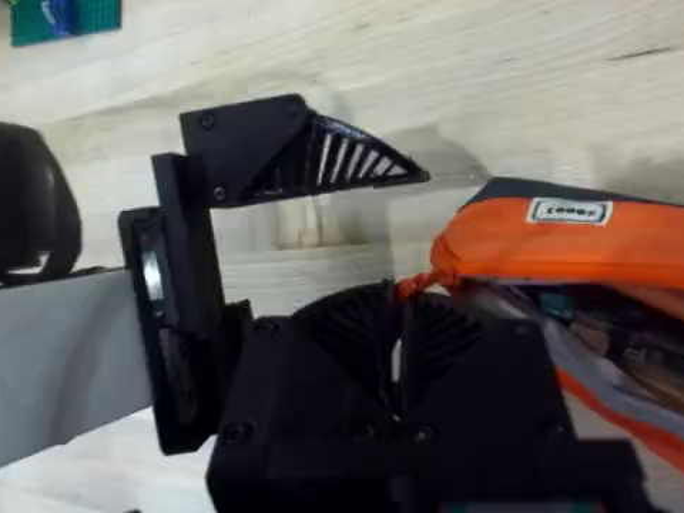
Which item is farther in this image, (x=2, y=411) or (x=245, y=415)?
(x=2, y=411)

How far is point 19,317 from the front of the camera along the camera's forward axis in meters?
0.175

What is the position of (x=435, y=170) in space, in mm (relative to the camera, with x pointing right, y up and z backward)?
(59, 54, -324)

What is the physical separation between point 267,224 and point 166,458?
8.72 inches

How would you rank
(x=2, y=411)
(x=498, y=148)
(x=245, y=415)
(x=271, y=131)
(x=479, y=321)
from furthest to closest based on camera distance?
(x=498, y=148) > (x=271, y=131) > (x=2, y=411) > (x=479, y=321) > (x=245, y=415)

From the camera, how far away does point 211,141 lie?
0.216 meters

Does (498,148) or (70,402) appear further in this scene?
(498,148)

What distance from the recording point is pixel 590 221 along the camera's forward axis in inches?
8.39

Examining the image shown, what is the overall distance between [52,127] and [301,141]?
0.410m

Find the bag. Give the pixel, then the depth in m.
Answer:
[641,244], 0.199 m

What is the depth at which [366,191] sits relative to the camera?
0.349m

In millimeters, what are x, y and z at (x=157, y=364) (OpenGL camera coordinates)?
(-71, -42, -212)

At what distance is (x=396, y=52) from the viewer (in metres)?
0.336

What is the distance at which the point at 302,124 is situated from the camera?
8.37 inches

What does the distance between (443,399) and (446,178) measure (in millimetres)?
221

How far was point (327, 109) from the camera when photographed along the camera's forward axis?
36.4 centimetres

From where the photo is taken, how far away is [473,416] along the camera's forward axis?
0.373ft

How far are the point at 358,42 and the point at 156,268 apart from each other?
0.723 feet
